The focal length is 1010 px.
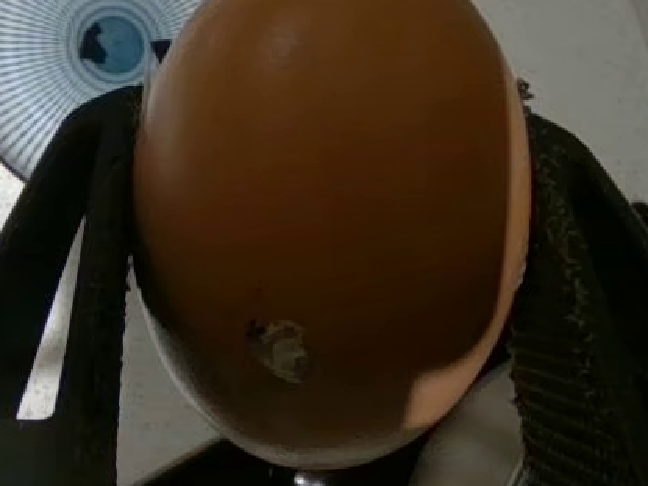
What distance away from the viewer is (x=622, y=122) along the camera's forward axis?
62.6 centimetres

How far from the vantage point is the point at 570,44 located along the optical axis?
2.004ft

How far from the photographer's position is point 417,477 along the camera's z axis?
1.728 feet

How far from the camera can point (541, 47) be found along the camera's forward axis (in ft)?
1.973

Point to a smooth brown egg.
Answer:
(331,197)
